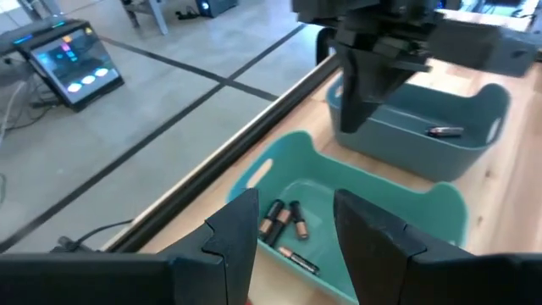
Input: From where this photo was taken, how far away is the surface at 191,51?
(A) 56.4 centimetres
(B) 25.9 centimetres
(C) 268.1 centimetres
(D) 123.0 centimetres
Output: C
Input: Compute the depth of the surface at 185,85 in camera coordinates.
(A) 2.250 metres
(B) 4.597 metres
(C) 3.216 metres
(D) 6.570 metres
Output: A
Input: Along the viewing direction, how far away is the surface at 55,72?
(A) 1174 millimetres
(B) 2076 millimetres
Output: B
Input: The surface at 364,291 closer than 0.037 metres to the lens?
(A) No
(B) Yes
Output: A
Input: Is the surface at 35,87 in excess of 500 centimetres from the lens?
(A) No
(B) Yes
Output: A
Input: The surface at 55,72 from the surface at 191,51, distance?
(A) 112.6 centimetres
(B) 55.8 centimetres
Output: A
